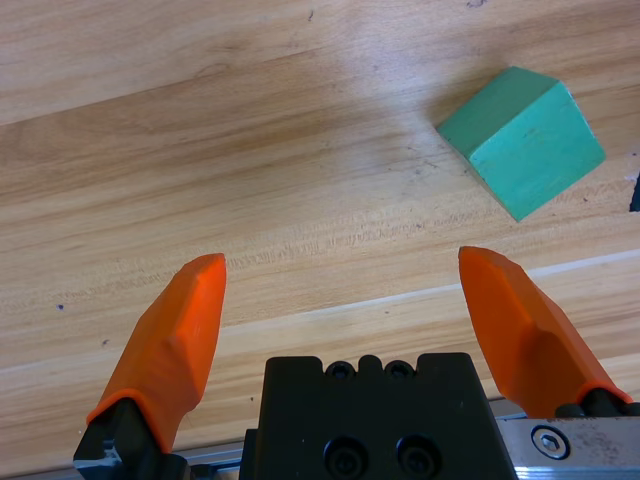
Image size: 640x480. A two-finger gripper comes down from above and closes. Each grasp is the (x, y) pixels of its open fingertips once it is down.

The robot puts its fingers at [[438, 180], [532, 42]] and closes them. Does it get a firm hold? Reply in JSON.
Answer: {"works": true}

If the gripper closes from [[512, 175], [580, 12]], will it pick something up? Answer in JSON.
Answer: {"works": false, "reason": "finger_hits_object"}

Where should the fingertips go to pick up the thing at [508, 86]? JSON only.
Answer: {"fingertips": [[445, 182], [568, 83]]}

